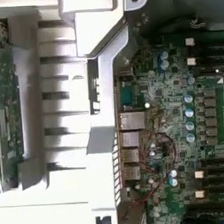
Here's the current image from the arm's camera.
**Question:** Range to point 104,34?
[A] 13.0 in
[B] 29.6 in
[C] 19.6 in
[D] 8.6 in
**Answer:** D

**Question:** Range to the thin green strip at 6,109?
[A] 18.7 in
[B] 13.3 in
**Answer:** B

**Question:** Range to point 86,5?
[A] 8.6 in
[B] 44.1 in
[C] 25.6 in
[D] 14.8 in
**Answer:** A

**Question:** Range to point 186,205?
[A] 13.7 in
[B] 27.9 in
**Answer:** A

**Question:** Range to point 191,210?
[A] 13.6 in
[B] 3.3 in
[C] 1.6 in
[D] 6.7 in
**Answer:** A

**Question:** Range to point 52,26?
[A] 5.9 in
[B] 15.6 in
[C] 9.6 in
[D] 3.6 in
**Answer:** B

